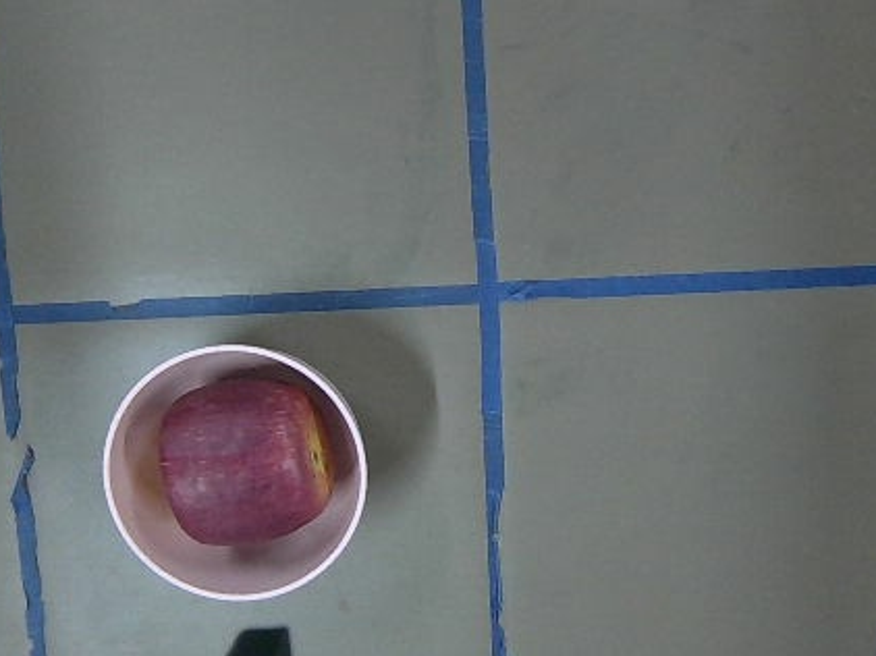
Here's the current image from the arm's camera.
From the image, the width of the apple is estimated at 7.3 centimetres.
